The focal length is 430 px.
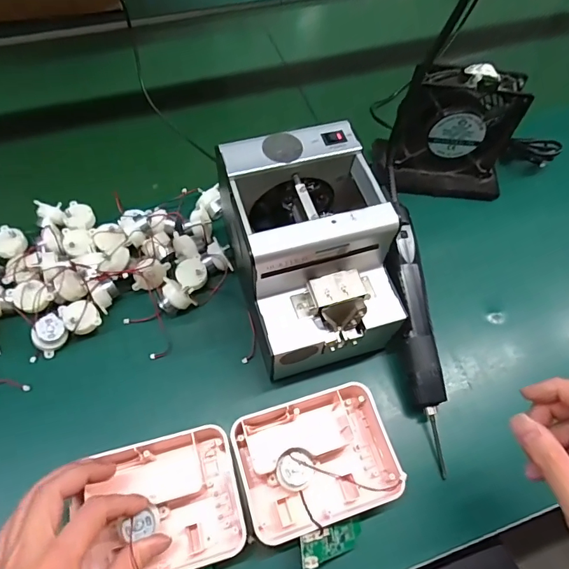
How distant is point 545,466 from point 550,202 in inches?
20.61

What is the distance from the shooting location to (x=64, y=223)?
1.560ft

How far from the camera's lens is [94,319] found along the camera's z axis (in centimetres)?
42.3

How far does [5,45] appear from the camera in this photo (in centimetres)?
69.4

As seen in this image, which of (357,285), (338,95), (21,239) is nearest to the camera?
(357,285)

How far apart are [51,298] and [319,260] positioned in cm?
27.7

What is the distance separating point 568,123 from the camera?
2.015 feet

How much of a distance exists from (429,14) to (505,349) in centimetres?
78.5

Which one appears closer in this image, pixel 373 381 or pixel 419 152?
pixel 373 381

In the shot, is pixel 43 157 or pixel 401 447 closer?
pixel 401 447

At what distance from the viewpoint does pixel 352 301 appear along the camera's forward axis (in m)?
0.365

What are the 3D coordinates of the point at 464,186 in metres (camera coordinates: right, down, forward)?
(0.226, -0.123, 0.542)

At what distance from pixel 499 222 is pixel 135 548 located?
708mm

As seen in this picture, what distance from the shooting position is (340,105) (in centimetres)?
62.3

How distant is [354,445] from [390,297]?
140mm

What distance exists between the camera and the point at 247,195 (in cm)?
39.9

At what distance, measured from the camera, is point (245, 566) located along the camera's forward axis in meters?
0.382

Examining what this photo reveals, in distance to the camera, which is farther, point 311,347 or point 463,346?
point 463,346

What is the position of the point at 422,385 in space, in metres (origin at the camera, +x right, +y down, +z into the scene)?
(0.130, 0.094, 0.406)

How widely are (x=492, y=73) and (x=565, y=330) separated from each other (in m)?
0.471

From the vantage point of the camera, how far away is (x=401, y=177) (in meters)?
0.547

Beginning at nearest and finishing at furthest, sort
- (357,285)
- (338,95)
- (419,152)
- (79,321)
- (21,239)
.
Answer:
(357,285) < (79,321) < (21,239) < (419,152) < (338,95)

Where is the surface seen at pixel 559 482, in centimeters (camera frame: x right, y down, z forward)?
(17.1, 12.4, 27.0)
